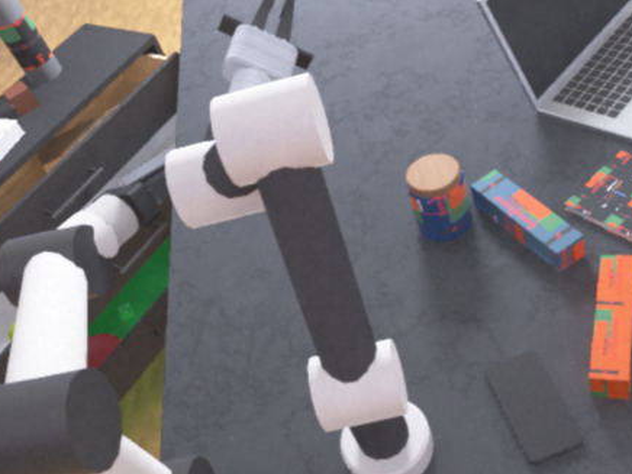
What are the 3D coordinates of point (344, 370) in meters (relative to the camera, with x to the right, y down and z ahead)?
(0.028, 0.133, 0.787)

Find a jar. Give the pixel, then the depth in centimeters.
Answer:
[438,197], 106.8 centimeters

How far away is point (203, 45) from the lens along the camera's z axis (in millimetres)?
1701

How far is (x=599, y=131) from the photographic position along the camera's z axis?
1.183 meters

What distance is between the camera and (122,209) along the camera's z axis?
102.1cm

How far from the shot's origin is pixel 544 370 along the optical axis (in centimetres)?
92.8

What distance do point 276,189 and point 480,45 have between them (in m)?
0.842

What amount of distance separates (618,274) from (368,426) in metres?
0.373

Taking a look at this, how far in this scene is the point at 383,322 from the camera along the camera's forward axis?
3.489 ft

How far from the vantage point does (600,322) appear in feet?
2.994

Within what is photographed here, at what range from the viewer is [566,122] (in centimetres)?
122.2

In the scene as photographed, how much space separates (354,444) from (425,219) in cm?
34.5

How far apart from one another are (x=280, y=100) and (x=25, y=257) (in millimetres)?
418

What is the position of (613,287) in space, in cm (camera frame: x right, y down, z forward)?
(36.4, 6.1, 94.0)

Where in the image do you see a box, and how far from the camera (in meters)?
(528, 221), 1.056 meters

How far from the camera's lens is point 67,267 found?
2.978 ft
